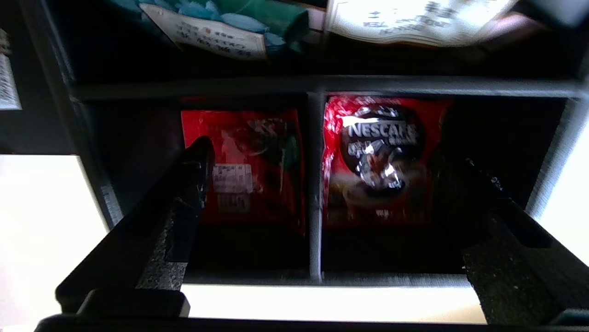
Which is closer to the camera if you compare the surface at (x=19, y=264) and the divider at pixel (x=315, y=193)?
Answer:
the divider at pixel (x=315, y=193)
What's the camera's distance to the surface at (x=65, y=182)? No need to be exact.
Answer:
0.17 m
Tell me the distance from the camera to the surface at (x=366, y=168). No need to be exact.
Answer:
0.16 m
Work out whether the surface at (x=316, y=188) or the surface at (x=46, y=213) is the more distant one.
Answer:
the surface at (x=46, y=213)
